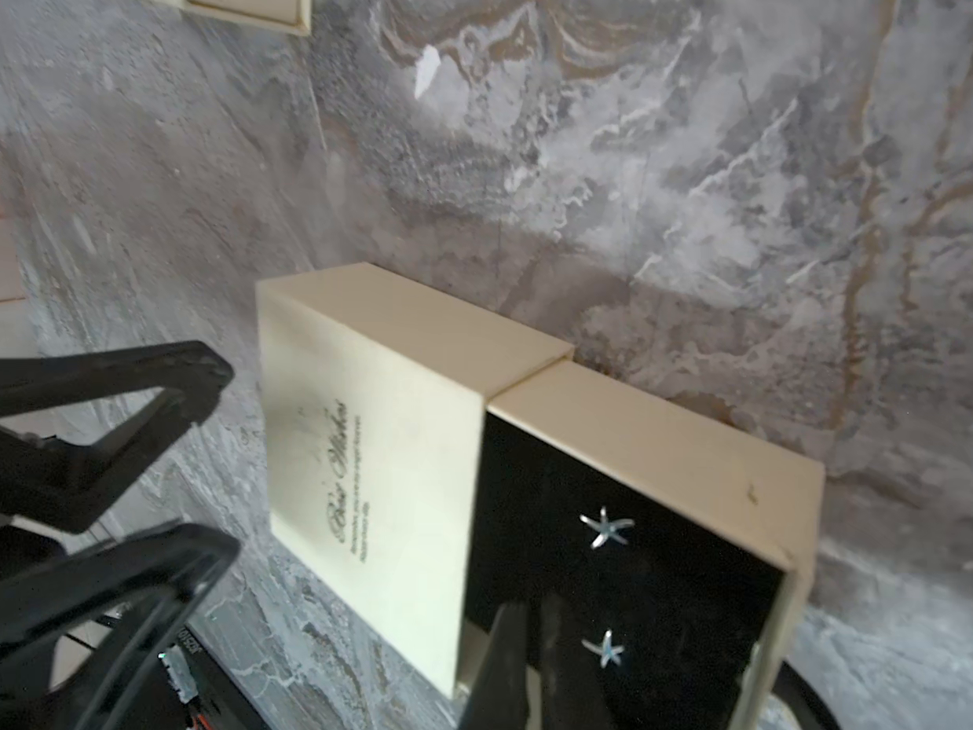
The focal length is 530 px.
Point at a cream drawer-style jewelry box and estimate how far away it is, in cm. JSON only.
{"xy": [451, 449], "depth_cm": 10.8}
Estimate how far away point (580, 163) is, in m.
0.117
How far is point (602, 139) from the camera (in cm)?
11.3
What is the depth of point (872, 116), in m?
0.085
